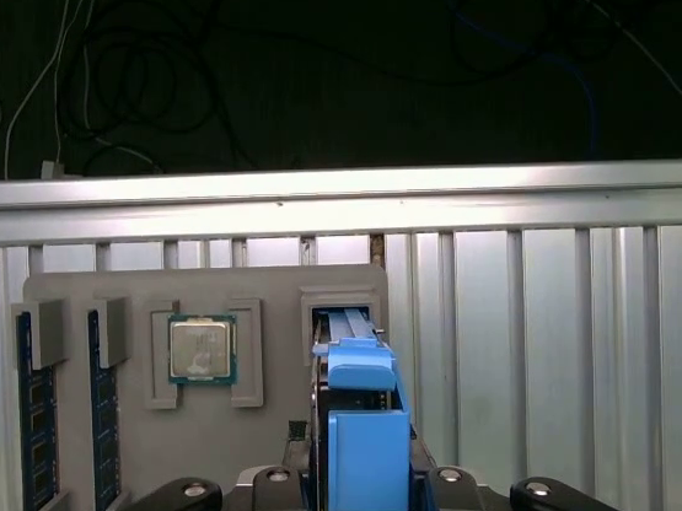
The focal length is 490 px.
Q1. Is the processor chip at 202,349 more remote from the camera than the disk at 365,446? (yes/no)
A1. Yes

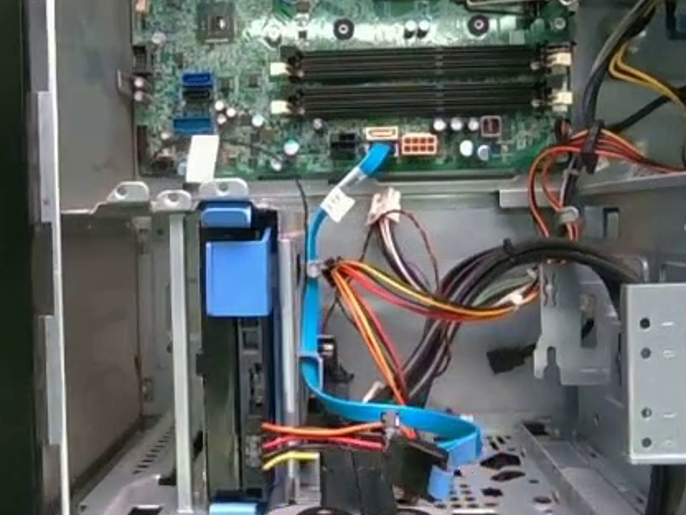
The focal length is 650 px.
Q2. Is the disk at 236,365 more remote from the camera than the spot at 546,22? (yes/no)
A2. No

